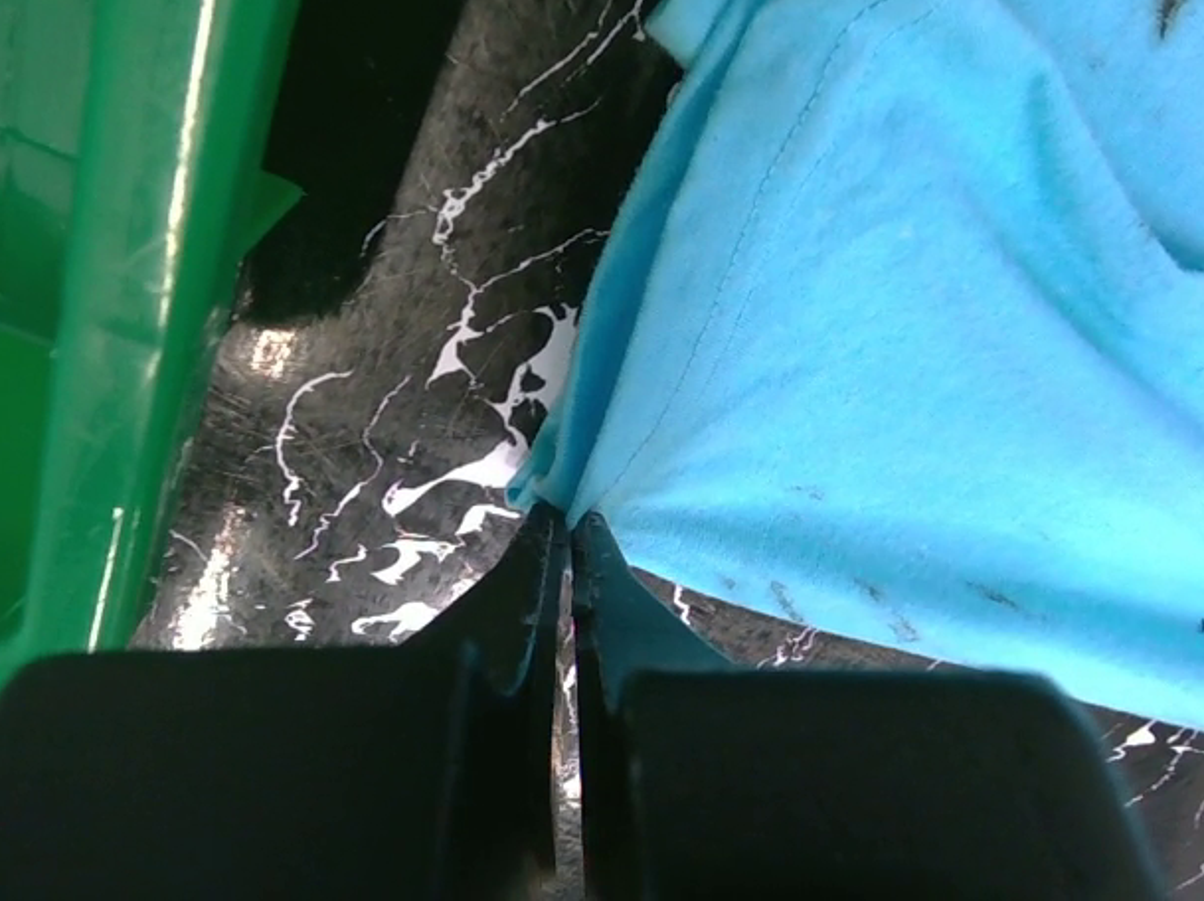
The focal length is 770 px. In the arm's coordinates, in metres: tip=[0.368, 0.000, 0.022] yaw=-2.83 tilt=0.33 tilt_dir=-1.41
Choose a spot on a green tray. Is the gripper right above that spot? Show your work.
Green tray: at (111, 76)
Going straight down, the gripper lands at: (572, 533)
Gap right in the picture ~ -0.038 m
Gap up in the picture ~ 0.086 m
Picture right, in the arm's axes = (cos(yaw), sin(yaw)) = (cos(-2.83), sin(-2.83)) = (-0.952, -0.307)
Picture up, in the arm's axes = (-sin(yaw), cos(yaw)) = (0.307, -0.952)
Move = gap right * picture right + gap up * picture up = -0.038 * (-0.952, -0.307) + 0.086 * (0.307, -0.952) = (0.063, -0.070) m
Target = tip + move = (0.368, 0.000) + (0.063, -0.070) = (0.431, -0.070) m
Length of the move = sqrt(0.063**2 + (-0.070)**2) = 0.094 m
Lined up (within 0.02 m)? 0.094 >= 0.02, so no
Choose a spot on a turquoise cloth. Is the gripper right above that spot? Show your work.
Turquoise cloth: at (888, 396)
Going straight down, the gripper lands at: (572, 533)
Gap right in the picture ~ 0.058 m
Gap up in the picture ~ 0.027 m
Picture right, in the arm's axes = (cos(yaw), sin(yaw)) = (cos(-2.83), sin(-2.83)) = (-0.952, -0.307)
Picture up, in the arm's axes = (-sin(yaw), cos(yaw)) = (0.307, -0.952)
Move = gap right * picture right + gap up * picture up = 0.058 * (-0.952, -0.307) + 0.027 * (0.307, -0.952) = (-0.047, -0.044) m
Target = tip + move = (0.368, 0.000) + (-0.047, -0.044) = (0.321, -0.044) m
Length of the move = sqrt((-0.047)**2 + (-0.044)**2) = 0.064 m
Lined up (within 0.02 m)? 0.064 >= 0.02, so no
